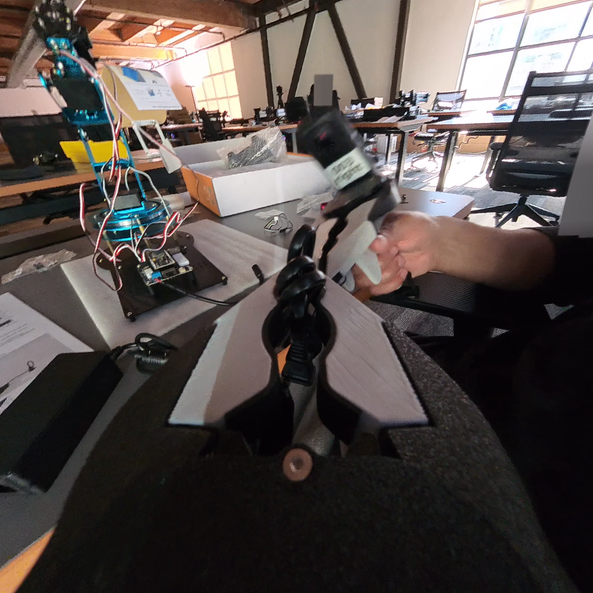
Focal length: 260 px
**How far do you reckon the spot at pixel column 348, row 532 is from the spot at pixel column 287, row 271 in mm? Use a full sentence.**
The estimated distance from the spot at pixel column 287, row 271 to the spot at pixel column 348, row 532 is 85 millimeters.

**Camera-to-spot at pixel column 524, row 176 range in mm? Use a full sentence.**
Looking through the camera, the spot at pixel column 524, row 176 is about 1760 millimeters away.

**Check the photo: how much farther is the spot at pixel column 447, row 12 than the spot at pixel column 287, row 271 in mm? Use a full sentence.**
The spot at pixel column 447, row 12 is more remote from the camera than the spot at pixel column 287, row 271 by 4481 millimeters.

**Tell me the distance from the viewpoint to the spot at pixel column 51, row 324. (in mm) Use a full sentence.**
The estimated depth of the spot at pixel column 51, row 324 from the camera is 328 millimeters.

**Report the depth value at the spot at pixel column 31, row 153. (in mm) Use a full sentence.**
The camera sees the spot at pixel column 31, row 153 at a depth of 2083 millimeters.

